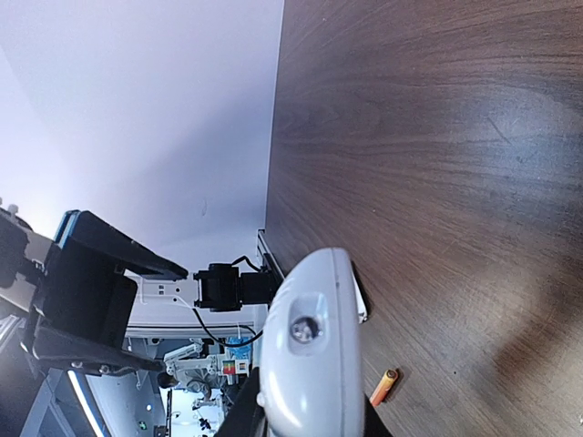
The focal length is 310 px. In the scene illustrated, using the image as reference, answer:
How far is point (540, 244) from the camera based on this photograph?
0.108 metres

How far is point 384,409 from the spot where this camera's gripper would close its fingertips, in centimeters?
18.4

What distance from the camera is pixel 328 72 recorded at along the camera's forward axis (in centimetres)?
34.8

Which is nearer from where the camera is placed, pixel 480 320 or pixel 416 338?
pixel 480 320

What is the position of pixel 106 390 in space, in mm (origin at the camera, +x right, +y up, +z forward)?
(-3081, -2816, 3807)

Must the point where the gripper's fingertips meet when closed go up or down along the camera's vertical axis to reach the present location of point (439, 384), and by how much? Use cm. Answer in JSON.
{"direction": "down", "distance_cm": 5.4}

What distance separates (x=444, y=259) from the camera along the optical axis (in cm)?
17.2

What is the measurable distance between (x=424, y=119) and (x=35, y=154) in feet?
2.689

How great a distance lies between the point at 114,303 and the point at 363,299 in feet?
0.677

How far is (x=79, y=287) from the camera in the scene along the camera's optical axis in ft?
0.509

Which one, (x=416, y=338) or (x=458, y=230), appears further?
(x=416, y=338)

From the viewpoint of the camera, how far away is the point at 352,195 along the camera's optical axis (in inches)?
11.57

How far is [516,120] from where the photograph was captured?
119 millimetres

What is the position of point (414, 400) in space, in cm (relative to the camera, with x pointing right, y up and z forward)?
(8.6, -13.3, 18.5)

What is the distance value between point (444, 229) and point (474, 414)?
11.5 cm

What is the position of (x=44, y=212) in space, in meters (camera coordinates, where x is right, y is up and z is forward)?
(-0.638, 0.010, 0.603)

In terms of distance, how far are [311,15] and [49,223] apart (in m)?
0.758

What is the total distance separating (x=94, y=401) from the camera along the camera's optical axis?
131.03 inches

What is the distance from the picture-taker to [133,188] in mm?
651

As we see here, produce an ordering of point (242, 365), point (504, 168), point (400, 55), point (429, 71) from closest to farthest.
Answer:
point (504, 168), point (429, 71), point (400, 55), point (242, 365)

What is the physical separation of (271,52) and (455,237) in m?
0.619

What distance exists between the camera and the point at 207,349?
4.256 feet

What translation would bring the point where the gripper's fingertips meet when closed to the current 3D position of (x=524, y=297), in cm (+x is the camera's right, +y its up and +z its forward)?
(10.6, 1.6, 2.3)

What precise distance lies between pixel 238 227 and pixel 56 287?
0.598 m

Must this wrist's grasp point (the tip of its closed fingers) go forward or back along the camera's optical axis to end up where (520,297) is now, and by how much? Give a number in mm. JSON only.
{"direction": "forward", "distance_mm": 25}

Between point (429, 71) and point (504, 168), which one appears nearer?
point (504, 168)

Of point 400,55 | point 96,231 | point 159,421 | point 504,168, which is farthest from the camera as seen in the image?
point 159,421
